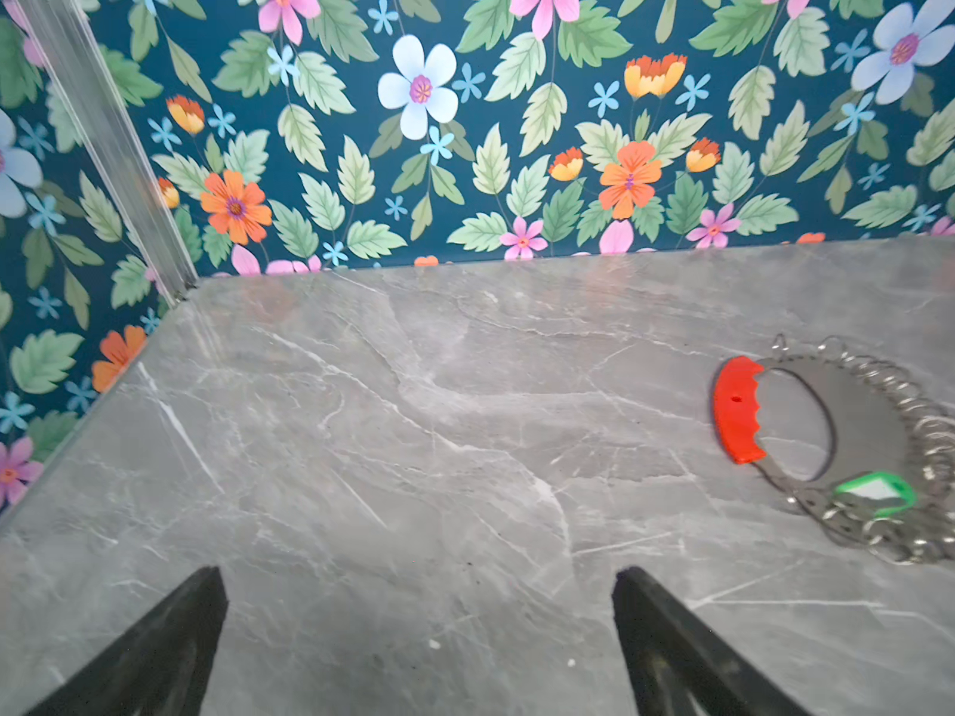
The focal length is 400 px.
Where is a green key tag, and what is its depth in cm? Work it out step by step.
Pixel: (881, 485)
Edges: (868, 473), (884, 516)
Apparent size = √((884 − 868)² + (516 − 473)²) = 46 px
True size ≈ 2.8 cm
Depth = focal length × true size ÷ apparent size = 400 × 2.8 ÷ 46 = 24.3 cm
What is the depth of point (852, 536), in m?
0.238
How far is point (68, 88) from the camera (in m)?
0.418
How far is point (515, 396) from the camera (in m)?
0.342
